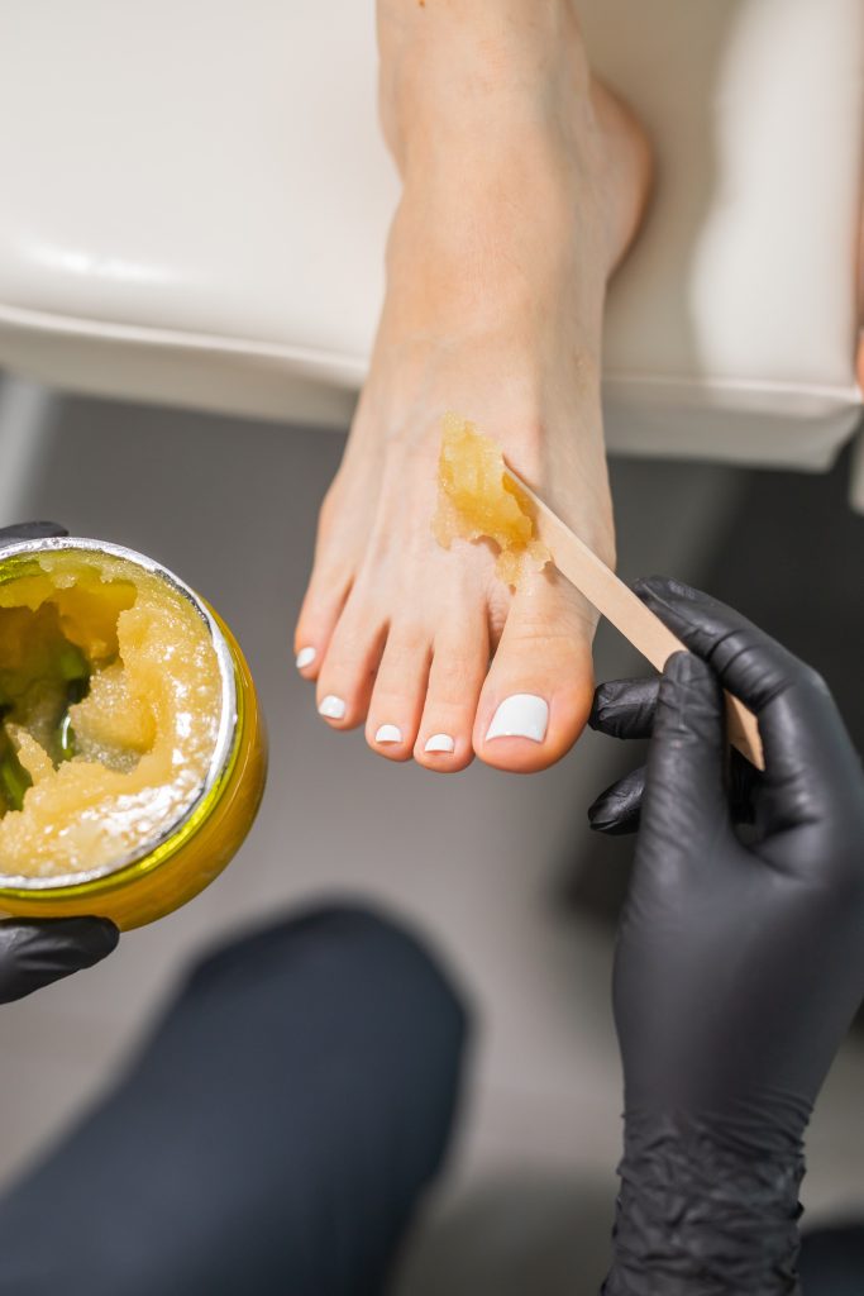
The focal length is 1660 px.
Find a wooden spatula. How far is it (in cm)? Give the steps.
Position in the image: (628, 610)
Endpoints: (505, 471), (764, 766)
Apparent span = sqrt((764 - 505)^2 + (766 - 471)^2) = 393 px
Real span ≈ 9.3 cm
Distance = focal length * real span / apparent span = 1660 * 9.3 / 393 = 39.3 cm
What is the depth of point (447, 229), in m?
0.45
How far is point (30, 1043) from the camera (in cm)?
56.7
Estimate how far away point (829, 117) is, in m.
0.45
